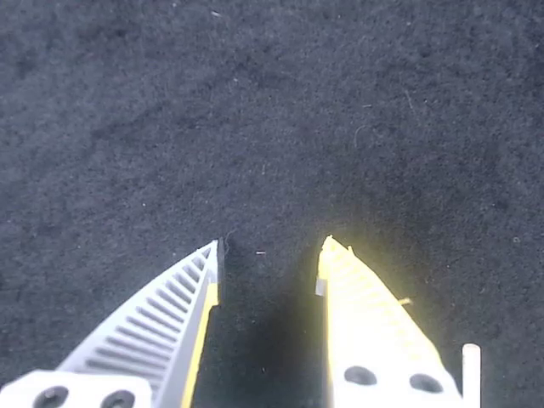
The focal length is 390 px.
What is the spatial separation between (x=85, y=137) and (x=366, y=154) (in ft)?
0.283

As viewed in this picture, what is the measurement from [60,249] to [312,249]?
0.077 m

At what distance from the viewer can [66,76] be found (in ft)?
0.356

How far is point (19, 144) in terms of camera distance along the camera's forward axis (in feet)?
0.360

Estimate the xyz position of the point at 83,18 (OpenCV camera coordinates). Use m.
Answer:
(-0.049, -0.050, 0.107)

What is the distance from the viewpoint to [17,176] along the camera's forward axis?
111 millimetres

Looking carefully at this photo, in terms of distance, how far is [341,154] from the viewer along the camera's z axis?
12.5cm

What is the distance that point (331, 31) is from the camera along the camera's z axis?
0.118 meters

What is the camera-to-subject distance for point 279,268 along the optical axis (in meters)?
0.126

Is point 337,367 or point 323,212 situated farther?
point 323,212

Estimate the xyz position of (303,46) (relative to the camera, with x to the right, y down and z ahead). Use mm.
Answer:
(13, -46, 118)

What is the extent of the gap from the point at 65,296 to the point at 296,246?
7.3 centimetres

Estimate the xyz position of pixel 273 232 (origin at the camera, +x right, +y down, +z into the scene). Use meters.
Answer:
(0.004, 0.011, 0.124)

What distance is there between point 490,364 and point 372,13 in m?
0.132

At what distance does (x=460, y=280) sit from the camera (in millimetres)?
138

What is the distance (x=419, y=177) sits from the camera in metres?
0.130

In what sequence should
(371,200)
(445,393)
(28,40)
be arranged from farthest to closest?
1. (371,200)
2. (28,40)
3. (445,393)

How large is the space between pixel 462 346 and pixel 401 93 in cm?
9.4

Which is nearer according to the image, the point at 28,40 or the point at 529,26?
the point at 28,40

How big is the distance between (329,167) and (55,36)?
8.7 centimetres

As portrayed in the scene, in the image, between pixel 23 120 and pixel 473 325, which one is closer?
pixel 23 120

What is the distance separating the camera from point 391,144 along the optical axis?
127 millimetres

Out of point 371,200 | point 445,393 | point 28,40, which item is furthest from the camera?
point 371,200
